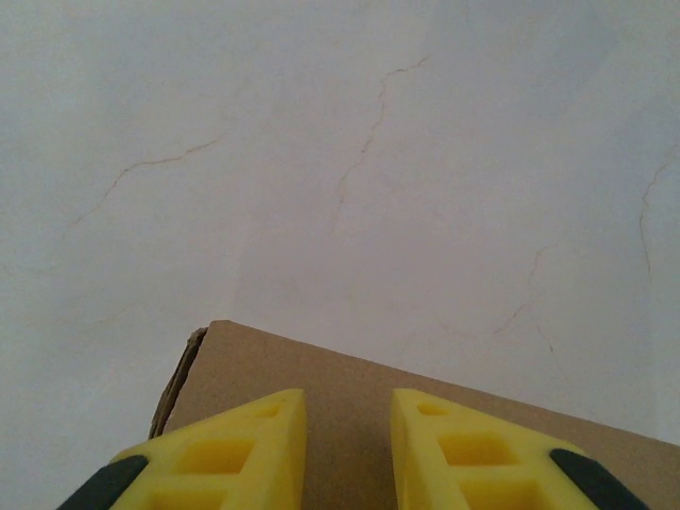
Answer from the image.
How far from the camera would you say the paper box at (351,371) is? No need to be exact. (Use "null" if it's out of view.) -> ~11 centimeters
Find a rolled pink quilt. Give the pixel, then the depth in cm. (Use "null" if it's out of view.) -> null
